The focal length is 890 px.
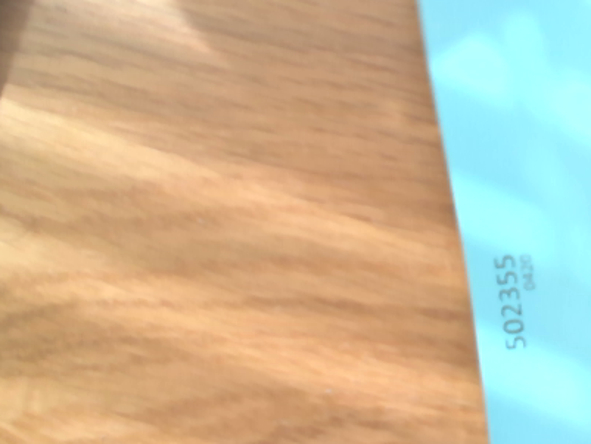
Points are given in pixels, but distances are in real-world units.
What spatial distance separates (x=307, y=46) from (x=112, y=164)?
0.04 metres

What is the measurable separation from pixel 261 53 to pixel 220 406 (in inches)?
2.30

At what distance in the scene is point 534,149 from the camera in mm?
142

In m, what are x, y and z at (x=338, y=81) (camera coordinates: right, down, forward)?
(0.007, -0.023, 0.148)

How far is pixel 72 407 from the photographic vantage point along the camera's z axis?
0.15m

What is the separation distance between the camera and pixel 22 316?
0.15 metres

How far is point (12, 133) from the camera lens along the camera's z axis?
0.15m

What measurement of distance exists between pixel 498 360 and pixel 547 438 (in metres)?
0.01

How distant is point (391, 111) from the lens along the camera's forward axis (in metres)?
0.15

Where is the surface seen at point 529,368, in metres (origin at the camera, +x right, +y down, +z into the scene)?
(0.037, 0.023, 0.140)

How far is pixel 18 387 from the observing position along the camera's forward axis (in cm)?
15.0

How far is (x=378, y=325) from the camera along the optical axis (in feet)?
0.48

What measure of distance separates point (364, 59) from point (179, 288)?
0.159 ft

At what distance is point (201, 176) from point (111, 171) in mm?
15

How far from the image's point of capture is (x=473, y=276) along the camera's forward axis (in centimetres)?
14.2

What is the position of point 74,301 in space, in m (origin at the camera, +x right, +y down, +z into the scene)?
(-0.036, 0.013, 0.150)

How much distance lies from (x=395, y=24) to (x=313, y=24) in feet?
0.04

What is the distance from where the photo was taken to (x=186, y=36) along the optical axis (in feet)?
0.49
